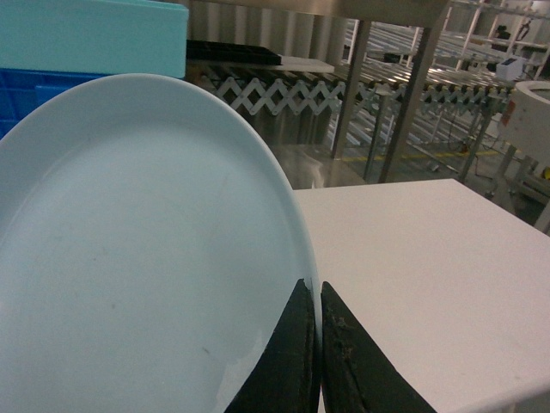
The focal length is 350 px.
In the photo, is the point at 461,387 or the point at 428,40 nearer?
the point at 461,387

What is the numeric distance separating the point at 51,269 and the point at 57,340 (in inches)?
1.14

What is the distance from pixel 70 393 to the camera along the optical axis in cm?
12.7

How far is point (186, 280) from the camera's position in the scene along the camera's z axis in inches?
4.90

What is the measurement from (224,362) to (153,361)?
0.094 ft

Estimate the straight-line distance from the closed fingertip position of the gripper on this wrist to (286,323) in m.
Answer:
0.02

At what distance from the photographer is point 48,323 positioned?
13.9 cm

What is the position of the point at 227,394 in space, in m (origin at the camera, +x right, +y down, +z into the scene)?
(-0.017, 0.057, 0.109)

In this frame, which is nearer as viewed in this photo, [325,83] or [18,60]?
[18,60]

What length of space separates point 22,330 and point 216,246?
0.300 feet

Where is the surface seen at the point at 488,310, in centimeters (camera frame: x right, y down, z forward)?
(30.5, 14.0, 50.1)

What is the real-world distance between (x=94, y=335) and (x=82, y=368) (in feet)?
0.04

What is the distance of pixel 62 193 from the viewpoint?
150 mm

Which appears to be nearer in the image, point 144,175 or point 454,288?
point 144,175

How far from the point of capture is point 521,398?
0.40 meters

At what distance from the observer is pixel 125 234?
0.14m

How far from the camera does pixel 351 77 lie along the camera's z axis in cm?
145.4

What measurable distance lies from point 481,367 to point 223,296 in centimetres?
42.4

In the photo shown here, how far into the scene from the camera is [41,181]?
15.2 cm

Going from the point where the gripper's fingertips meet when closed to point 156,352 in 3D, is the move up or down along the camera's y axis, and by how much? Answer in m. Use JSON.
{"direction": "down", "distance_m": 0.026}

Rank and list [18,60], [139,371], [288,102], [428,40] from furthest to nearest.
[288,102] → [428,40] → [18,60] → [139,371]

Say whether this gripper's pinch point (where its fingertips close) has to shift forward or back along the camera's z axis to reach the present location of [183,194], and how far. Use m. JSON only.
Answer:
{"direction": "forward", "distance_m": 0.030}

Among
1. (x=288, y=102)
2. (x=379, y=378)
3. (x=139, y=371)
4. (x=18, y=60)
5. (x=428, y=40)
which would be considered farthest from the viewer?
(x=288, y=102)

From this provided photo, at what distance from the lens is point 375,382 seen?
2.53 inches

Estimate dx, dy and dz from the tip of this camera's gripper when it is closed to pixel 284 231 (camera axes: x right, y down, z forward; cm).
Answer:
(-0.8, -1.8, 0.1)

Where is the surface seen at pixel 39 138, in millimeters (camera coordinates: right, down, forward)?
(-101, -32, 144)

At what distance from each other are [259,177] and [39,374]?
0.12 meters
